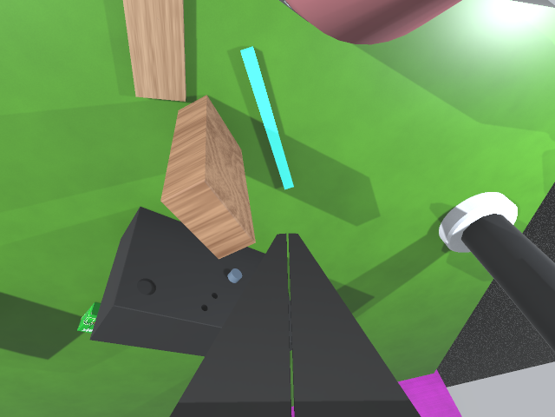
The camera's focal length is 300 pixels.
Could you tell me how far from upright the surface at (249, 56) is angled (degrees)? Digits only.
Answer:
90
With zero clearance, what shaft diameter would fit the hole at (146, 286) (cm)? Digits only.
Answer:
1.5
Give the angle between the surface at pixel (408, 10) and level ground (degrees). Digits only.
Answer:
65
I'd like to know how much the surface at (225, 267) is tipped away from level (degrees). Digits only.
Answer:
89
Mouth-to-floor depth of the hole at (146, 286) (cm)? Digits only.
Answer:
0.3
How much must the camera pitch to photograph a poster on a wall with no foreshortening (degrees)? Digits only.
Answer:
48
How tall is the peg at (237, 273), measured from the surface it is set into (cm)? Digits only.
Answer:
0.8
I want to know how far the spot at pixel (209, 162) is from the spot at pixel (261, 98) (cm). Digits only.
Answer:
9.7
